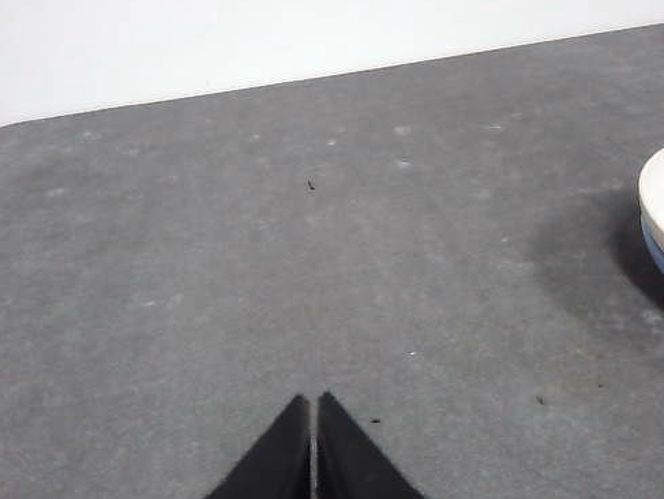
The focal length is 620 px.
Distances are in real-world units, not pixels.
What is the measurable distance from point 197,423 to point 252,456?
200mm

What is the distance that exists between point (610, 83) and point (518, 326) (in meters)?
0.382

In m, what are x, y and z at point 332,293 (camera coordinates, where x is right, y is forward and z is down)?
(0.000, 0.357, 0.026)

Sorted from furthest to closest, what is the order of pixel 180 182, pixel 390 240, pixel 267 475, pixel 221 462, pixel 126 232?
pixel 180 182, pixel 126 232, pixel 390 240, pixel 221 462, pixel 267 475

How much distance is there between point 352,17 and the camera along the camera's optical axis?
0.686 metres

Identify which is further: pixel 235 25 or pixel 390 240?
pixel 235 25

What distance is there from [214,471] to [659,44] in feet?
2.159

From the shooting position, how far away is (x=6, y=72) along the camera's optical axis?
657mm

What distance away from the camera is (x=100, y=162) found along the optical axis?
56.5 cm

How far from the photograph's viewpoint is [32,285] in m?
0.397

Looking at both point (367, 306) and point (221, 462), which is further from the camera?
point (367, 306)

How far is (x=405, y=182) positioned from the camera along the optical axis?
0.469 m

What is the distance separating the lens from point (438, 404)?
0.909 feet

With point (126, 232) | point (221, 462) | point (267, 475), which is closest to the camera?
point (267, 475)

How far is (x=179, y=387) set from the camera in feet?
0.991

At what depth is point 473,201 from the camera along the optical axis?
17.05 inches

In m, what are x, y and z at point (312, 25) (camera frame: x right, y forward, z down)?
(-0.021, 0.684, -0.245)

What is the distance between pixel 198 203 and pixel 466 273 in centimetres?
21.8

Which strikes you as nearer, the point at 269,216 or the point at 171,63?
the point at 269,216

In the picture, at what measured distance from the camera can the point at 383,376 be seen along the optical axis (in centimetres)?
29.5

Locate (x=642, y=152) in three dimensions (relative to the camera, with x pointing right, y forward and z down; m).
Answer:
(0.231, 0.471, -0.072)

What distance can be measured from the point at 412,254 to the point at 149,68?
17.14 inches

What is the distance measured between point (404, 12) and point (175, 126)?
283mm
